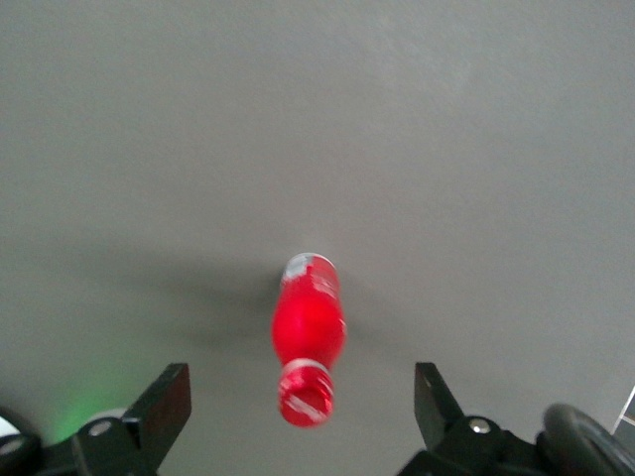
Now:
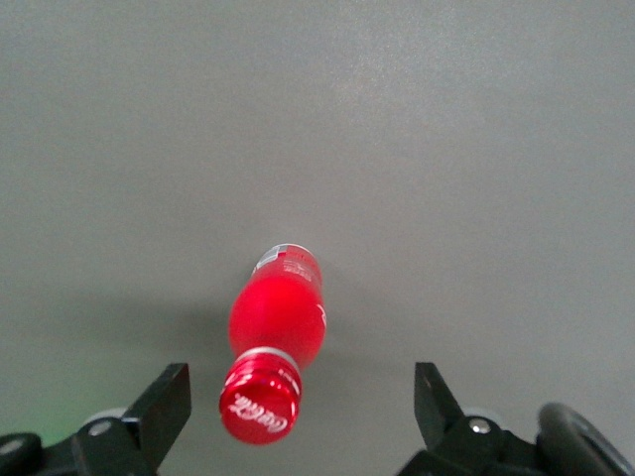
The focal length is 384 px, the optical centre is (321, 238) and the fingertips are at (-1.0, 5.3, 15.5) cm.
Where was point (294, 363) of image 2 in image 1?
[327, 370]
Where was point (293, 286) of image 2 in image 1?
[322, 304]
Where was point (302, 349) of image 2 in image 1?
[329, 355]
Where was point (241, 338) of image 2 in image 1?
[285, 349]
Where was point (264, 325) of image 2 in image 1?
[303, 341]
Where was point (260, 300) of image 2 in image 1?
[298, 318]
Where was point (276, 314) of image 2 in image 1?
[311, 331]
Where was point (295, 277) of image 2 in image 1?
[323, 295]
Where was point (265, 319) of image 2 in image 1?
[303, 335]
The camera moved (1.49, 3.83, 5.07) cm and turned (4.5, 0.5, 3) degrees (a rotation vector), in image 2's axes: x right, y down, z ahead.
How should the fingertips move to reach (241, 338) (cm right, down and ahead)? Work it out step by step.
In image 1: (285, 349)
Lens distortion: small
Corrected for the turn = (285, 349) rotated by (-4.5, -0.5, -3) degrees = (287, 384)
Parallax in x = 287 - 241 = 46 px
Pixels from centre = 287 - 321 = -34 px
Depth = (focal length * move right - pixels from centre * move ahead) / parallax = (384 * 1.49 - (-34) * 5.07) / 46 = (572.16 - (-172.38)) / 46 = 744.54 / 46 = 16.2 cm
Right of the camera = (x - centre x) * depth / focal length = (241 - 321) * 16.2 / 384 = -3.4 cm
Down from the camera = (y - centre y) * depth / focal length = (338 - 238) * 16.2 / 384 = 4.2 cm
Offset = (right, down, depth) - fingertips = (-3.4, 4.2, 16.2) - (-1.0, 5.3, 15.5) = (-2.4, -1.1, 0.7) cm
Would the fingertips close on that exact spot? maybe
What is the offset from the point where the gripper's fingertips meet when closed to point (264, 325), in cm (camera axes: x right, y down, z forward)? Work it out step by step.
In image 1: (303, 341)
Lens distortion: small
Corrected for the turn = (303, 341) rotated by (-4.5, -0.5, -3) degrees = (306, 375)
Parallax in y = 375 - 325 = 50 px
Pixels from centre = 375 - 238 = 137 px
Depth = (focal length * move down - pixels from centre * move ahead) / parallax = (384 * 3.83 - 137 * 5.07) / 50 = (1470.72 - 694.59) / 50 = 776.13 / 50 = 15.5 cm
Right of the camera = (x - centre x) * depth / focal length = (264 - 321) * 15.5 / 384 = -2.3 cm
Down from the camera = (y - centre y) * depth / focal length = (325 - 238) * 15.5 / 384 = 3.5 cm
Offset = (right, down, depth) - fingertips = (-2.3, 3.5, 15.5) - (-1.0, 5.3, 15.5) = (-1.3, -1.8, 0.0) cm
Would the fingertips close on that exact spot? no
